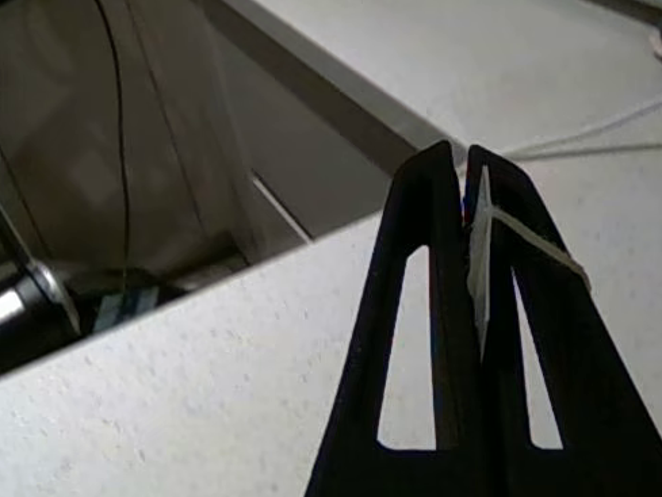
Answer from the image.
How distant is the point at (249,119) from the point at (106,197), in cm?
63.5 cm
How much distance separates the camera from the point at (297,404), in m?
Approximately 0.472 m.
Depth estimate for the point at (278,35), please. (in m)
Its depth is about 0.966 m.
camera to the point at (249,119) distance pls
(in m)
It's roughly 1.333 m from the lens.
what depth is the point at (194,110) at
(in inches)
Looks like 67.2 in.
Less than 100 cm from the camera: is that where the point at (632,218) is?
Yes
